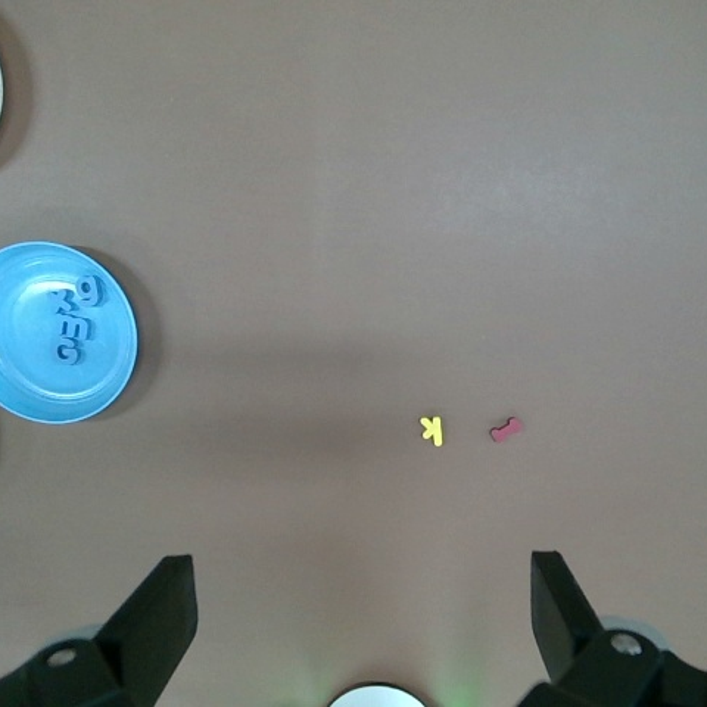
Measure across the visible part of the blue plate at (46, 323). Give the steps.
Physical span: about 19.6 cm
Edge pixels: (46, 243), (46, 421)
Span in pixels = 421 - 243 = 178 px
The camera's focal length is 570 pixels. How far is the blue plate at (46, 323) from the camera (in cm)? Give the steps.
Distance from the camera = focal length * physical span / span in pixels = 570 * 19.6 / 178 = 62.8 cm
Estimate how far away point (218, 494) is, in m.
0.66
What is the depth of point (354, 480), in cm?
65.6
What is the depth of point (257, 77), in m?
0.58
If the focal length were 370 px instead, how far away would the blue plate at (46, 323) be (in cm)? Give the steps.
Distance from the camera = focal length * physical span / span in pixels = 370 * 19.6 / 178 = 40.7 cm
